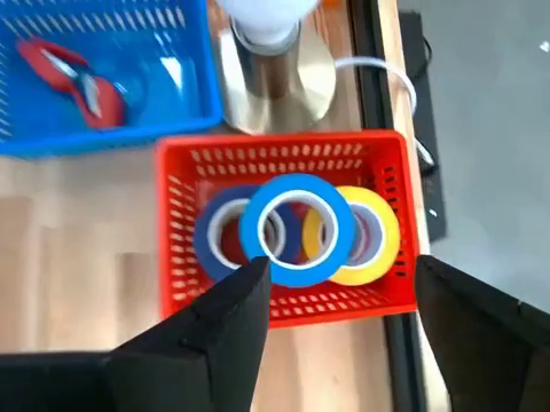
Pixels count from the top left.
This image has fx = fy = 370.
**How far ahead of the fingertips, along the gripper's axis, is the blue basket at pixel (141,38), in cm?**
20.7 cm.

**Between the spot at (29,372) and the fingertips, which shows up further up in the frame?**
The fingertips.

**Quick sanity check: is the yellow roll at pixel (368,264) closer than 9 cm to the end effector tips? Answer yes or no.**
No.

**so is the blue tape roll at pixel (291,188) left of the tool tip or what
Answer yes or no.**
Yes.

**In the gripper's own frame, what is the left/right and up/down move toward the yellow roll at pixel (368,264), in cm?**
Right by 2.3 cm / down by 5.7 cm.

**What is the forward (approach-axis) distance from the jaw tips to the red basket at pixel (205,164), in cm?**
14.3 cm.

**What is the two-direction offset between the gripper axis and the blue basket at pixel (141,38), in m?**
Left by 0.140 m / up by 0.077 m.

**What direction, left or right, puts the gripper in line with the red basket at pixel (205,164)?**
Left.

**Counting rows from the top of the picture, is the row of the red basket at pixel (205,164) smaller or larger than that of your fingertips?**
Smaller.

